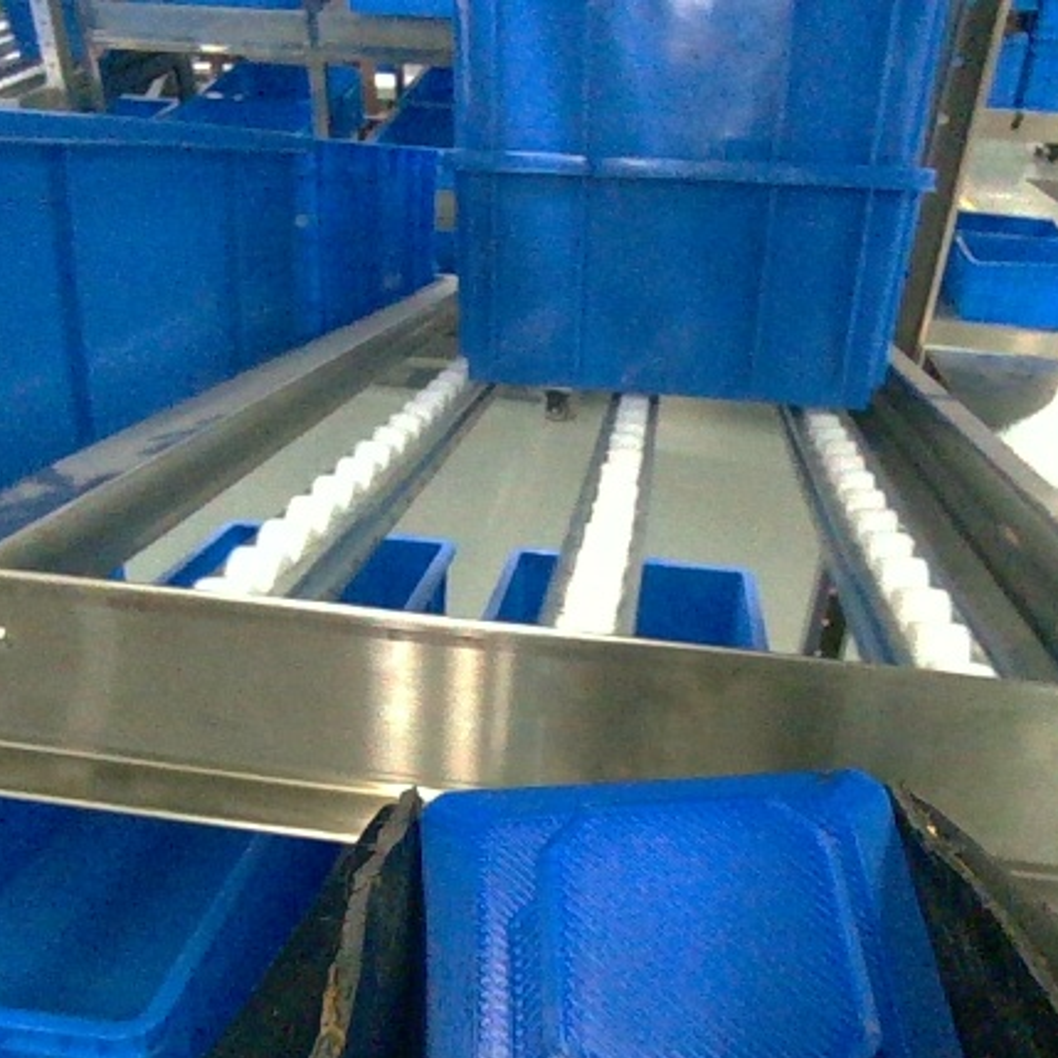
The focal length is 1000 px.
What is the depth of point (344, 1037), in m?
0.07
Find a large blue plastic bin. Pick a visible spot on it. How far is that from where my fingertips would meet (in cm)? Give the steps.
Where the fingertips would meet: pixel (648, 843), depth ≈ 10.0 cm
Large blue plastic bin: pixel (679, 198), depth ≈ 70.2 cm
Ahead = object depth − fingertip depth = 70.2 − 10.0 = 60.2 cm
Right of the fingertips ≈ 7.5 cm
Down from the fingertips ≈ -32.0 cm
Distance = √(ahead² + right² + down²) = √(60.2² + 7.5² + (-32.0)²) = 68.6 cm
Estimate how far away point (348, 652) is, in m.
0.35
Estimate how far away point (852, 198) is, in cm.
68.2
